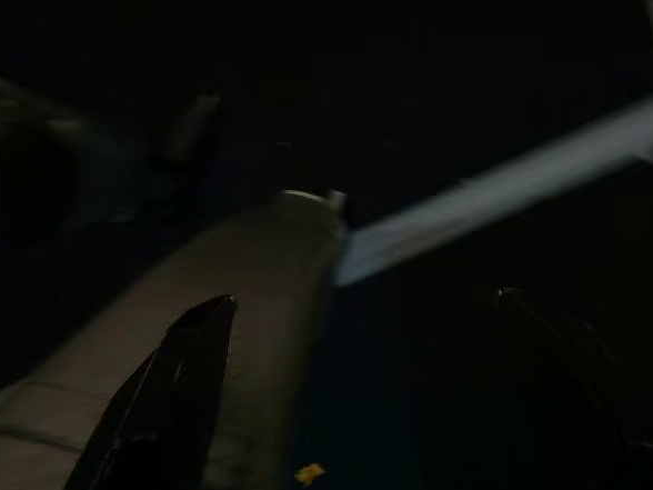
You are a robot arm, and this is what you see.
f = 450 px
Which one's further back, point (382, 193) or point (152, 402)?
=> point (382, 193)
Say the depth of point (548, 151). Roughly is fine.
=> about 51 centimetres
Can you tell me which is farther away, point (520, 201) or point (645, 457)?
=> point (520, 201)
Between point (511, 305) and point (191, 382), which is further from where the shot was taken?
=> point (511, 305)
